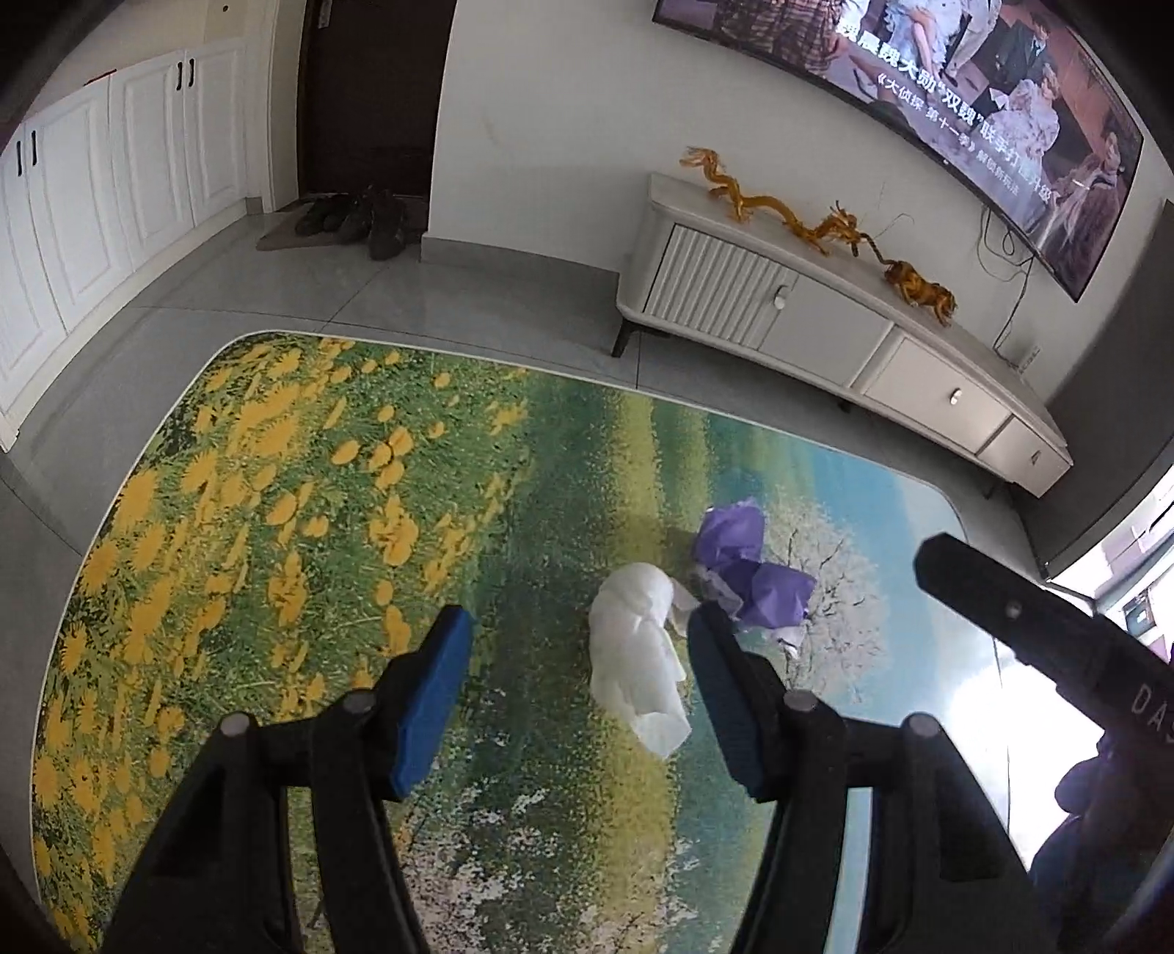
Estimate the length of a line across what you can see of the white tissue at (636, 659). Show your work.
Actual size ≈ 3.1 cm
Edges: (591, 657), (680, 662)
Size in pixels = √((680 − 591)² + (662 − 657)²) = 89 px
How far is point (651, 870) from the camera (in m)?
0.12
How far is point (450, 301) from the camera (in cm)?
108.0
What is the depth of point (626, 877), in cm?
11.9
